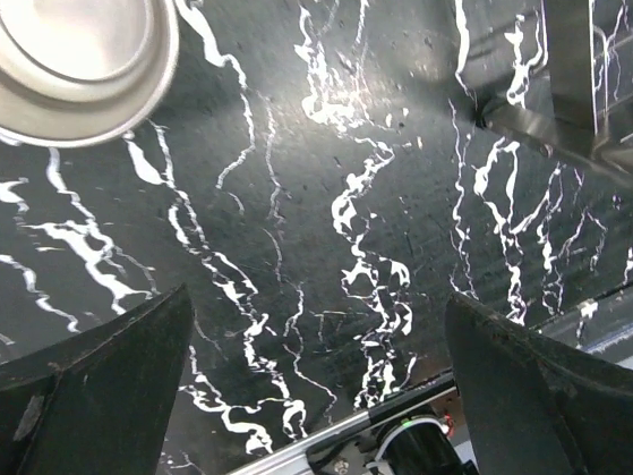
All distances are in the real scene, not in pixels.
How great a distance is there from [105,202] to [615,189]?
1.267 ft

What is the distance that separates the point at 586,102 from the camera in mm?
220

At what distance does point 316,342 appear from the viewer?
0.346 metres

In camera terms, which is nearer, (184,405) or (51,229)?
(51,229)

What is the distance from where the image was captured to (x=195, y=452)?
0.365m

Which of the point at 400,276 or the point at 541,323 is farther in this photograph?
the point at 541,323

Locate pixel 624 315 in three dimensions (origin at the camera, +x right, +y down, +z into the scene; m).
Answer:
(0.332, 0.084, 0.468)

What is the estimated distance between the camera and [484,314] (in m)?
0.114

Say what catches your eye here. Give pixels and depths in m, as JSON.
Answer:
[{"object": "brown-and-white cup", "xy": [69, 43], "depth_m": 0.206}]

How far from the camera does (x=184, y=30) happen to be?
0.714 ft

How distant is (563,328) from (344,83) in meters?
0.356

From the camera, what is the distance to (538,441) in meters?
0.082

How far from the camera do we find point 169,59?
8.72 inches

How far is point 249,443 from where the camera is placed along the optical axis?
14.97 inches

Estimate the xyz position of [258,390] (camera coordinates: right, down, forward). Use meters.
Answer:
(-0.046, 0.122, 0.352)

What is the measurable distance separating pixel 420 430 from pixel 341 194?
248 millimetres

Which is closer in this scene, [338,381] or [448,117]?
[448,117]

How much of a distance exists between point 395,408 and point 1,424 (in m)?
0.397
